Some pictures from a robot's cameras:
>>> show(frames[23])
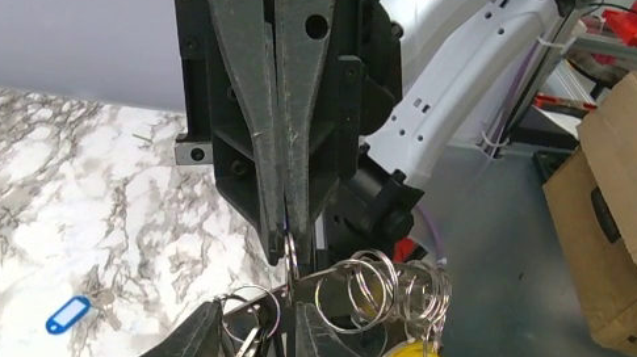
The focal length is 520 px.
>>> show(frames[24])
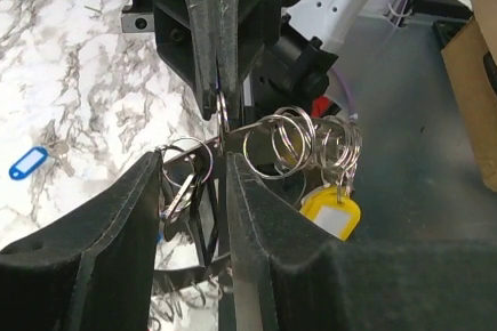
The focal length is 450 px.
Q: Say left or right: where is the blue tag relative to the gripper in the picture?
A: left
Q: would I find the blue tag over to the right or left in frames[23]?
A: left
